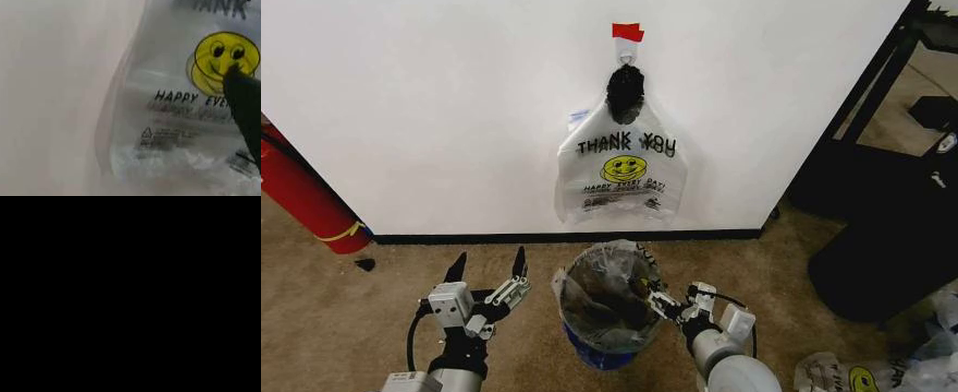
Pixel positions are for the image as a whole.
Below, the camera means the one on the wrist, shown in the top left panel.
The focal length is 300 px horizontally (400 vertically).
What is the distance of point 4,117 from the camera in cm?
50.9

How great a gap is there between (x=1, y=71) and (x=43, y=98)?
0.081 meters

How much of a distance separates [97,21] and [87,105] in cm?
11.8

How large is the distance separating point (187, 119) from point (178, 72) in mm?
72

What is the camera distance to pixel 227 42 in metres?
0.487

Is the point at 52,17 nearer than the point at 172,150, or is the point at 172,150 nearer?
the point at 52,17

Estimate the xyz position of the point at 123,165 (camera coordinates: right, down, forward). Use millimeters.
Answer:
(-13, 82, 504)

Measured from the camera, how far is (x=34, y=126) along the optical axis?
20.70 inches

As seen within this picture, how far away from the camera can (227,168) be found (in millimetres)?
579

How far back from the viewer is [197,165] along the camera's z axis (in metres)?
0.569

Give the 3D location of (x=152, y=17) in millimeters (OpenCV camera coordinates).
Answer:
(29, -82, 407)

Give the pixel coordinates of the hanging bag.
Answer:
(238, 65)

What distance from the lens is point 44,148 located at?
1.801 ft

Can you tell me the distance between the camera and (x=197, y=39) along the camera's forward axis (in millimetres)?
471

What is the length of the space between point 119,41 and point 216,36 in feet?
0.487

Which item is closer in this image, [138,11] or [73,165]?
[138,11]

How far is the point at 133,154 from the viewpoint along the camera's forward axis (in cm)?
51.3
